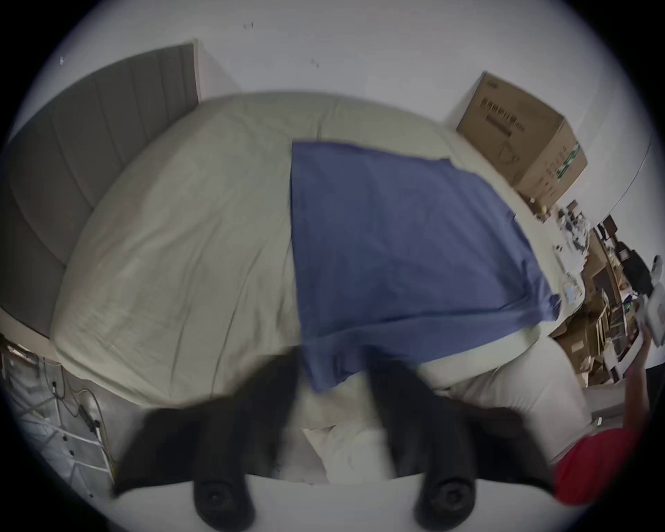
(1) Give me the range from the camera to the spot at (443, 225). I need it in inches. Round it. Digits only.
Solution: 13
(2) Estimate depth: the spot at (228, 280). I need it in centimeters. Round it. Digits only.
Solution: 21
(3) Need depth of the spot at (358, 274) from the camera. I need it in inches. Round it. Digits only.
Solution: 9
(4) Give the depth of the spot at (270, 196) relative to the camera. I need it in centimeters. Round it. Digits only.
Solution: 29
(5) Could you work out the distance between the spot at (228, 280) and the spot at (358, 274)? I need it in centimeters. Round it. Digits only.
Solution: 16
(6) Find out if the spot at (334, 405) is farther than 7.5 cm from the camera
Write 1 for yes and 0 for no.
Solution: 1
